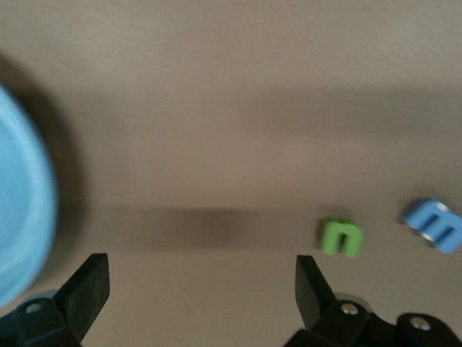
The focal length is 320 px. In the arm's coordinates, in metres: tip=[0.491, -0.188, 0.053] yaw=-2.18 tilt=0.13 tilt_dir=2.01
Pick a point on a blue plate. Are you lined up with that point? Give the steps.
Blue plate: at (6, 197)
Where the gripper would land: (212, 225)
Gap right in the picture: about -0.144 m
Gap up in the picture: about 0.021 m
Picture right, in the arm's axes = (cos(yaw), sin(yaw)) = (cos(-2.18), sin(-2.18)) = (-0.572, -0.820)
Picture up, in the arm's axes = (-sin(yaw), cos(yaw)) = (0.820, -0.572)
Move = gap right * picture right + gap up * picture up = -0.144 * (-0.572, -0.820) + 0.021 * (0.820, -0.572) = (0.100, 0.106) m
Target = tip + move = (0.491, -0.188) + (0.100, 0.106) = (0.591, -0.082) m
Length of the move = sqrt(0.100^2 + 0.106^2) = 0.146 m
Lined up (within 0.02 m)? 0.146 >= 0.02, so no
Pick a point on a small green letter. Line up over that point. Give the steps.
Small green letter: at (337, 229)
Where the gripper would land: (212, 225)
Gap right in the picture: about 0.083 m
Gap up in the picture: about 0.000 m
Picture right, in the arm's axes = (cos(yaw), sin(yaw)) = (cos(-2.18), sin(-2.18)) = (-0.572, -0.820)
Picture up, in the arm's axes = (-sin(yaw), cos(yaw)) = (0.820, -0.572)
Move = gap right * picture right + gap up * picture up = 0.083 * (-0.572, -0.820) + 0.000 * (0.820, -0.572) = (-0.047, -0.068) m
Target = tip + move = (0.491, -0.188) + (-0.047, -0.068) = (0.444, -0.256) m
Length of the move = sqrt((-0.047)^2 + (-0.068)^2) = 0.083 m
Lined up already (within 0.02 m)? 0.083 >= 0.02, so no
